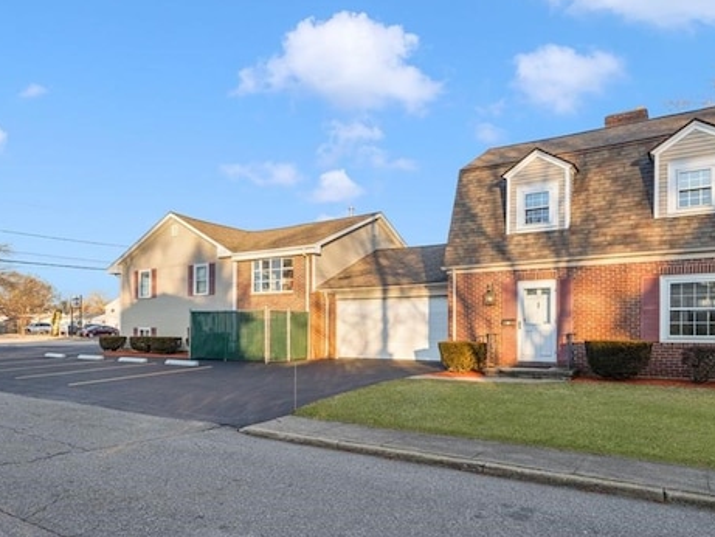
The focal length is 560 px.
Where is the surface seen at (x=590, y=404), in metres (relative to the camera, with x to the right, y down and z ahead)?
(4.05, 2.37, 9.96)

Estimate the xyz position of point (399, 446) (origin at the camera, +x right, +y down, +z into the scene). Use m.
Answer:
(0.54, 2.33, 7.32)

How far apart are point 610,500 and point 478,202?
12455 millimetres

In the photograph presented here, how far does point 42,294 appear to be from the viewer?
69.4 metres

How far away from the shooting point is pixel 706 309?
13400 mm

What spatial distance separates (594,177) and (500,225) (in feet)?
9.02

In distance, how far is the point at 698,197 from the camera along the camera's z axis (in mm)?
13861

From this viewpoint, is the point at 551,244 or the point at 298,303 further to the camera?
the point at 298,303

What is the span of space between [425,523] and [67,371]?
51.1 ft

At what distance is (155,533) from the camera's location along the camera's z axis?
429 centimetres

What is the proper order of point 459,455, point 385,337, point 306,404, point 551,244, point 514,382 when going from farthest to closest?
point 385,337
point 551,244
point 514,382
point 306,404
point 459,455

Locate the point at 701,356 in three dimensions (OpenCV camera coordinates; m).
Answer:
(7.56, 1.94, 12.73)

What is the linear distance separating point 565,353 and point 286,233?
14.7 m

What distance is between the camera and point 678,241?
44.6 feet

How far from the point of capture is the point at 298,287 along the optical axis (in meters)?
21.7

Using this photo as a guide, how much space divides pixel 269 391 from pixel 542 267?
794cm

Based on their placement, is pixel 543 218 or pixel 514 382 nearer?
pixel 514 382

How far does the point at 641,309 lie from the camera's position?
45.7 ft

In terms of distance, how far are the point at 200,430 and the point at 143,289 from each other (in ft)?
65.6

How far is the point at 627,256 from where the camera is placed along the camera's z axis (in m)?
14.0

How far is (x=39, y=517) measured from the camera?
4.57 m

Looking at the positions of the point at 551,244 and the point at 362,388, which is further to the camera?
the point at 551,244

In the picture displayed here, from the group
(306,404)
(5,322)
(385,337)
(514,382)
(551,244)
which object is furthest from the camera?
(5,322)
